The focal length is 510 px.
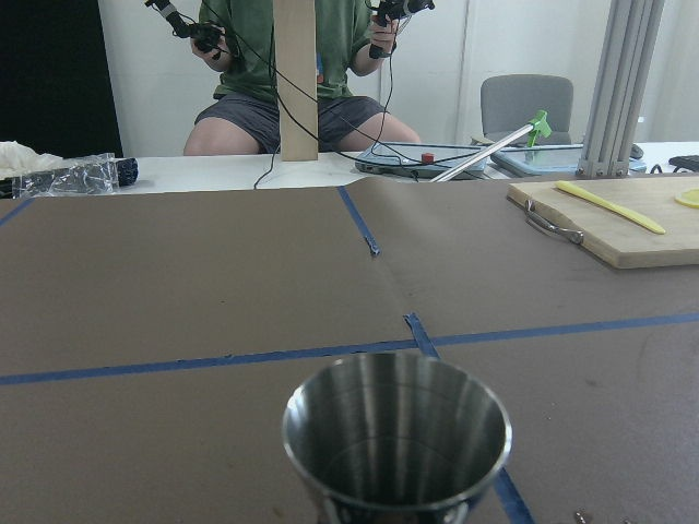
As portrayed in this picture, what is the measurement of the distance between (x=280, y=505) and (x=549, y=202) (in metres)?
0.485

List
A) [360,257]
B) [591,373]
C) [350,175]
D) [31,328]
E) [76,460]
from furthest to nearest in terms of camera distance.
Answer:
1. [350,175]
2. [360,257]
3. [31,328]
4. [591,373]
5. [76,460]

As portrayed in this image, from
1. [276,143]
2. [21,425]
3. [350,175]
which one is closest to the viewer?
[21,425]

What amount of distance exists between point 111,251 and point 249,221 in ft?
0.493

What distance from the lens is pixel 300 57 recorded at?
120.0cm

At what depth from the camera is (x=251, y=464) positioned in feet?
0.837

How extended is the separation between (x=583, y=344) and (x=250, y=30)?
148.1 centimetres

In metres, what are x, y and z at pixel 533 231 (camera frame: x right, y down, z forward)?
(0.200, -0.036, 0.555)

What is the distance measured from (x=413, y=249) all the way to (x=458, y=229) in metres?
0.080

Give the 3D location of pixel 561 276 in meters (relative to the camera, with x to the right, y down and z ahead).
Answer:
(0.189, 0.011, 0.453)

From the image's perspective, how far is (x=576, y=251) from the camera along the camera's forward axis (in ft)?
1.655

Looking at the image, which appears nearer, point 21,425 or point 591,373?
point 21,425

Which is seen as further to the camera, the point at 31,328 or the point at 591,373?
the point at 31,328

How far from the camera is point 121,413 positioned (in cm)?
28.9

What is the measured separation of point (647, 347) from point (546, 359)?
76 millimetres

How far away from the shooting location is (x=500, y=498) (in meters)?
0.237

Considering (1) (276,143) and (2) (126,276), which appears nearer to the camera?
(2) (126,276)

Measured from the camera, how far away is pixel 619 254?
0.464 m

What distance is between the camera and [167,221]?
1.911 ft

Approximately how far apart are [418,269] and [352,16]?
1.271 meters

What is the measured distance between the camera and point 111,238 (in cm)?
53.3

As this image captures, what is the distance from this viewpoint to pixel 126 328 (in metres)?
0.372

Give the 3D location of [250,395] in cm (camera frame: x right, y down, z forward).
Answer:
(-5.9, 7.8, 30.3)
